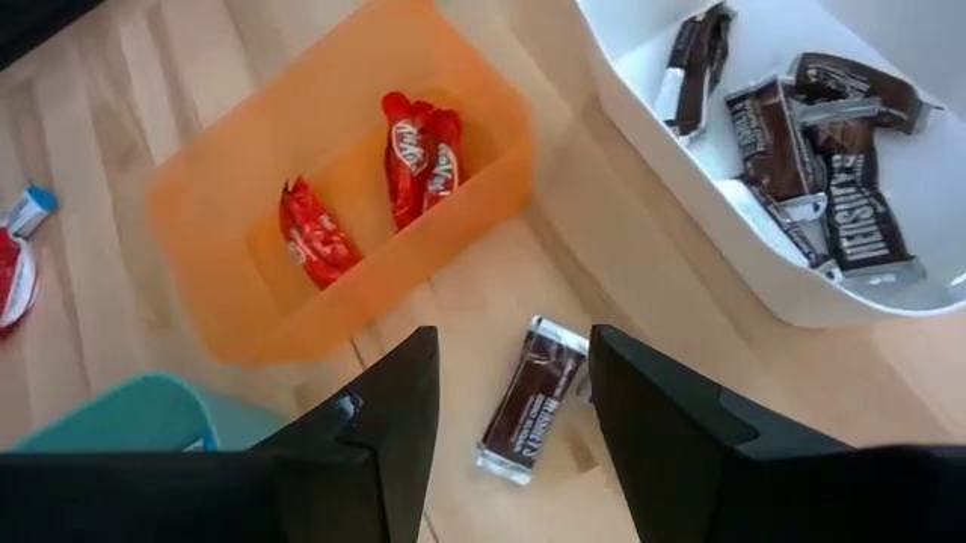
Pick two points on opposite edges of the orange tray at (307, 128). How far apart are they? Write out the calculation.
Real size ≈ 18.3 cm
Edges: (182, 302), (492, 69)
Size in the image = √((492 - 182)² + (302 - 69)²) = 388 px
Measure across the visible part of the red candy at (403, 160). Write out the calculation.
Real size ≈ 2.9 cm
Edges: (385, 161), (435, 159)
Size in the image = √((435 - 385)² + (161 - 159)²) = 50 px
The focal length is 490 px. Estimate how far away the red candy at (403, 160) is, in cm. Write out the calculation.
Depth = focal length · real size / size in the image = 490 · 2.9 / 50 = 28.4 cm
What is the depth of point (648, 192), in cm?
25.8
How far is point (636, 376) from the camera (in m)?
0.084
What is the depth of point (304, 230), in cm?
27.7
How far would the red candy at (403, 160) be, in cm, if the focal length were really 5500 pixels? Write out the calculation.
Depth = focal length · real size / size in the image = 5500 · 2.9 / 50 = 319.0 cm
